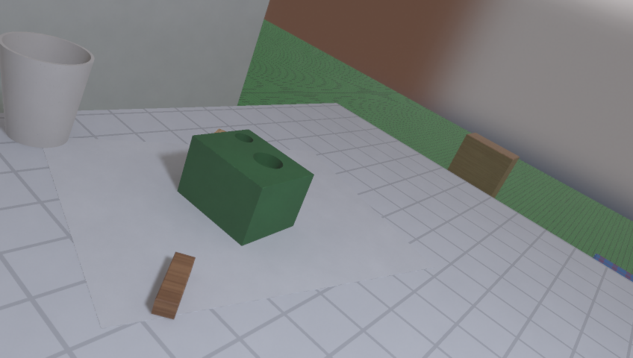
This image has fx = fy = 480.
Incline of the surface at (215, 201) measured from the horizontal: 90 degrees
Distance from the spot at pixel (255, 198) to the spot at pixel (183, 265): 3.6 in
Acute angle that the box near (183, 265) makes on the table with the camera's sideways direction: 89 degrees
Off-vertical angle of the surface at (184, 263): 90 degrees
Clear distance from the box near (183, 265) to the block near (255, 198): 2.6 in
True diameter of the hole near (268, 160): 1.3 in
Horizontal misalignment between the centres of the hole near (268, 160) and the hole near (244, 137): 1.8 in
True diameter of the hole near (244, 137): 0.8 in
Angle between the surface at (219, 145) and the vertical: 90 degrees
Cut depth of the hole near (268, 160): 0.5 in
